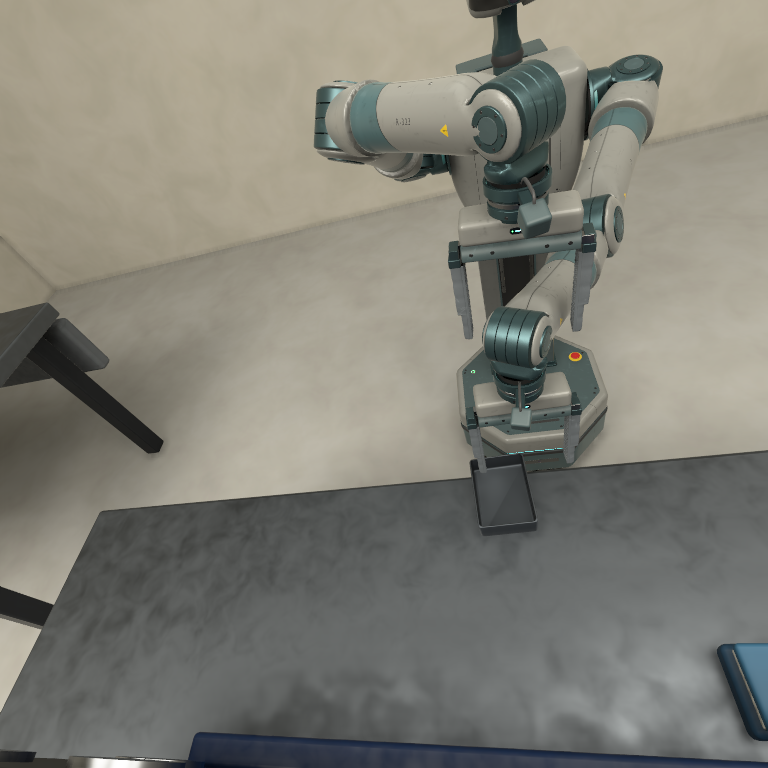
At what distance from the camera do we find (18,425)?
3.015 m

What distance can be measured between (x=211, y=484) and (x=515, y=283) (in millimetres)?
1705

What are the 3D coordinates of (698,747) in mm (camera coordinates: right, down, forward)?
(429, 495, 602)

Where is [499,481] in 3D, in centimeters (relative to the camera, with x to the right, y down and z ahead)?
(24.2, 20.4, 92.6)

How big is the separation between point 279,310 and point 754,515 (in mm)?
2749

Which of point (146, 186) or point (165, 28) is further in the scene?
point (146, 186)

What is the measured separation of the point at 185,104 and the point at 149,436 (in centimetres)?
231.5

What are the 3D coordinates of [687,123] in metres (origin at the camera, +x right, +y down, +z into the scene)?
(2.052, -1.762, 2.988)

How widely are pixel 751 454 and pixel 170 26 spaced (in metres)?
3.622

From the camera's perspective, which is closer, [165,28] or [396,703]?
[396,703]

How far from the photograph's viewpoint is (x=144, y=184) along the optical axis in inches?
137.89

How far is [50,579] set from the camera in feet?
6.879

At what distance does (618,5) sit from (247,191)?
2.697 meters

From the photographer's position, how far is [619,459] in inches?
67.31

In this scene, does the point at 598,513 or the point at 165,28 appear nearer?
the point at 598,513

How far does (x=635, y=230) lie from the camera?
2547 mm

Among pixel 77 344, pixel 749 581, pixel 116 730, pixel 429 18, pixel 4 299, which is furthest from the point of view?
pixel 4 299

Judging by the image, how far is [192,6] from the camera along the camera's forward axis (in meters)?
2.650

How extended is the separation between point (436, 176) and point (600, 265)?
2.998m

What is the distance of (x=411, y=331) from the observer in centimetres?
252.1

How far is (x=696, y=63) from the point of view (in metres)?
2.737

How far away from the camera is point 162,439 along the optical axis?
251.6 centimetres

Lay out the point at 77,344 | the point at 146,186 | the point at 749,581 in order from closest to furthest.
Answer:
the point at 749,581, the point at 77,344, the point at 146,186
